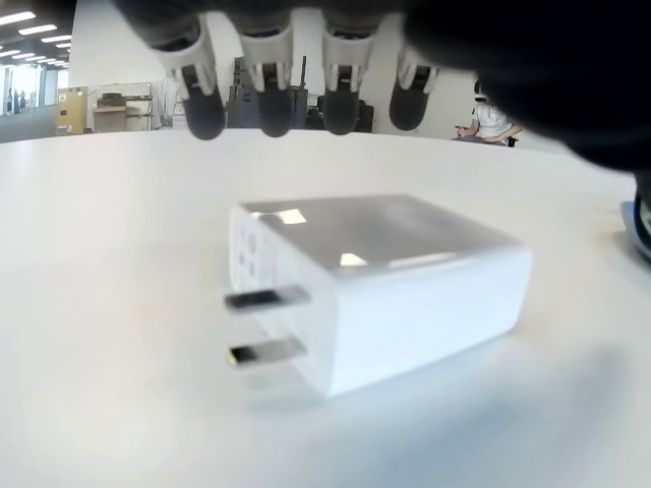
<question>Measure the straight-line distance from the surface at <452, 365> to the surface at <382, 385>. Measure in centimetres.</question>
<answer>2.2</answer>
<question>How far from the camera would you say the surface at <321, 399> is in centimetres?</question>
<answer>9.6</answer>
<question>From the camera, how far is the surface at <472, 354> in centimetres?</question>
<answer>11.4</answer>
